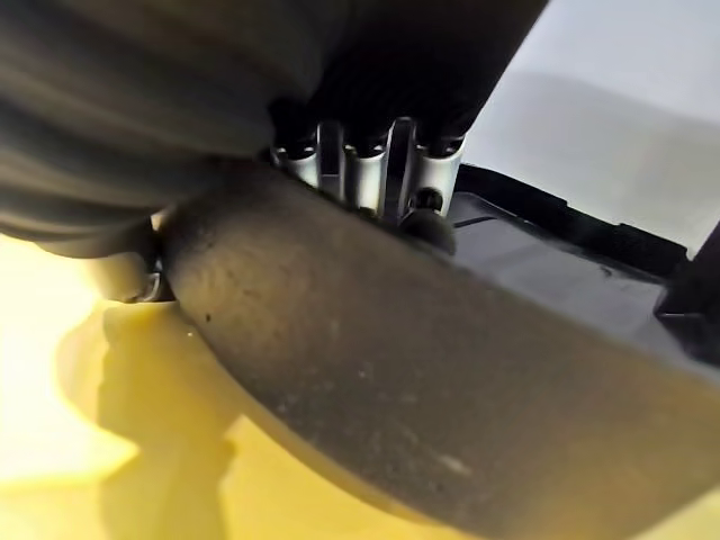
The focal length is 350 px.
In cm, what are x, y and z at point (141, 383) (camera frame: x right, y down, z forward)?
(-5.9, 2.8, 10.5)

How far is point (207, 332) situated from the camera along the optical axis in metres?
0.088

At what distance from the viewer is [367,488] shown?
0.089 meters

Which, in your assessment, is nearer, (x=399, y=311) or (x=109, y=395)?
(x=399, y=311)

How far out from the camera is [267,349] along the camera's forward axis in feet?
0.263

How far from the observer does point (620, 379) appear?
0.057 m

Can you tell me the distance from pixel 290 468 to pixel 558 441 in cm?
7.0

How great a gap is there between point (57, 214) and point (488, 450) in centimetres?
8.9

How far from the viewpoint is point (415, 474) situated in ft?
0.225

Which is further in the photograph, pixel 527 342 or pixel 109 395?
pixel 109 395

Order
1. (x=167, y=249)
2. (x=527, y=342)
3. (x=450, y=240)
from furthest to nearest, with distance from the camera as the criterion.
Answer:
(x=450, y=240) > (x=167, y=249) > (x=527, y=342)

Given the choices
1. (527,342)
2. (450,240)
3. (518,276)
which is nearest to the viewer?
(527,342)

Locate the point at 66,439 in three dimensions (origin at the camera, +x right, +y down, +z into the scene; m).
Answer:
(-0.084, 0.046, 0.108)

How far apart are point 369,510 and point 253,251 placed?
0.074 m

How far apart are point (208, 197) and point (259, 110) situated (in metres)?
0.024

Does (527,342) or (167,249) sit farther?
(167,249)

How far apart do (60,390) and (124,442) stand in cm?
2.9

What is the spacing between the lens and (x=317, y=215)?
6.8cm

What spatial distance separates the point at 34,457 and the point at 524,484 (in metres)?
0.133

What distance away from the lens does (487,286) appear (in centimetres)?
6.1

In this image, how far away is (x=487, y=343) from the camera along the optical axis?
62 millimetres

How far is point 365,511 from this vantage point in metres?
0.095

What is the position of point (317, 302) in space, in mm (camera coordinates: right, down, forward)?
(-5, 3, 71)
